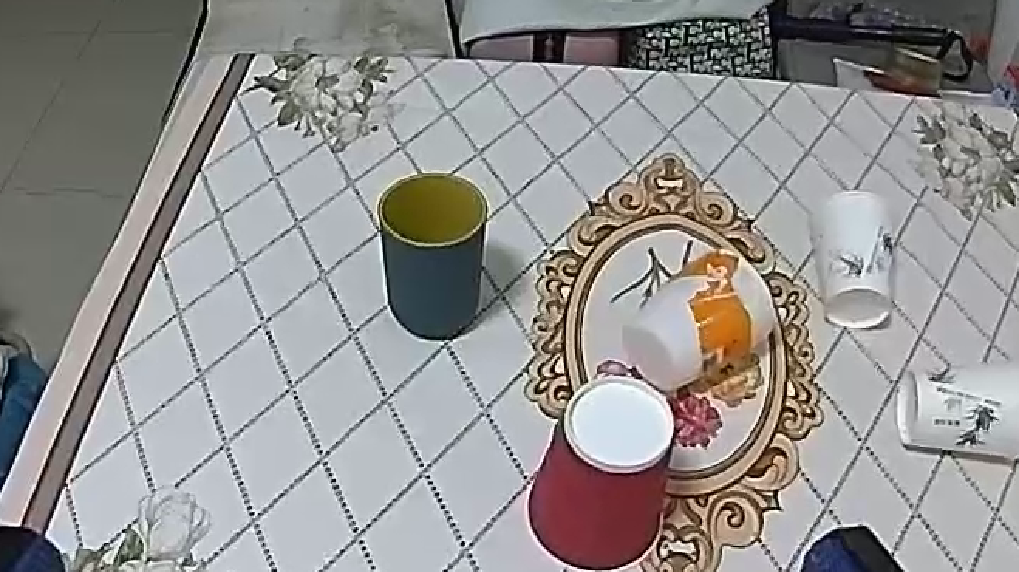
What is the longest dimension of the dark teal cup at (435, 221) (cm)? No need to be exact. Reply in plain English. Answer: About 12 centimetres, I think.
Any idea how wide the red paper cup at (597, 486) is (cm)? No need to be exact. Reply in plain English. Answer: I'd put it at 7 centimetres.
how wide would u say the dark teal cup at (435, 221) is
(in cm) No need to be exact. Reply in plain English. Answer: 7 centimetres or so.
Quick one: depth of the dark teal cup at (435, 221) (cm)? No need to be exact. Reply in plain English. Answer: Maybe 66 centimetres.
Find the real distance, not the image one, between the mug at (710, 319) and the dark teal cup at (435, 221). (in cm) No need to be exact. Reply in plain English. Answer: 20 centimetres
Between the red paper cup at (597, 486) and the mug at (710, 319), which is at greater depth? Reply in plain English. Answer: The mug, it's more distant.
